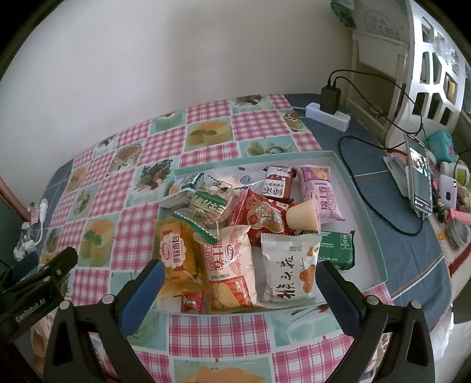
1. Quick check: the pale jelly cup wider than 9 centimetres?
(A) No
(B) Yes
(A)
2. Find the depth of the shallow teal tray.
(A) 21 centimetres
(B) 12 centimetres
(A)
